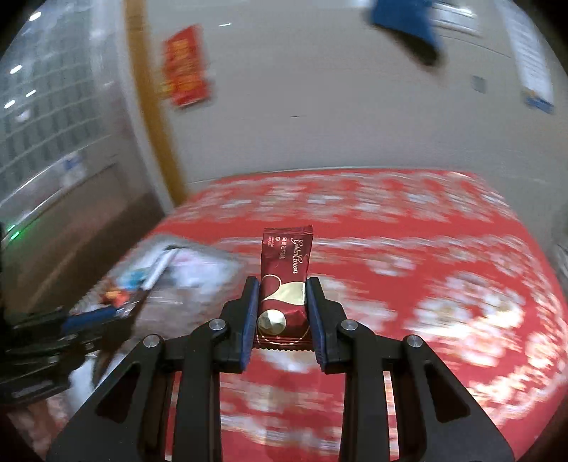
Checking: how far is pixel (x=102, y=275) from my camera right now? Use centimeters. approx. 48.9 centimeters
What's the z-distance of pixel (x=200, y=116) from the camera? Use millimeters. approx. 613 millimeters
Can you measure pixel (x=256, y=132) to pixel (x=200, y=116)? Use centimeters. approx. 20.9 centimeters
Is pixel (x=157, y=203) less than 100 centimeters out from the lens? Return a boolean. true
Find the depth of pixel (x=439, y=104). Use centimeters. approx. 38.5 centimeters
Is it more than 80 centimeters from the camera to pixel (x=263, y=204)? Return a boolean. false
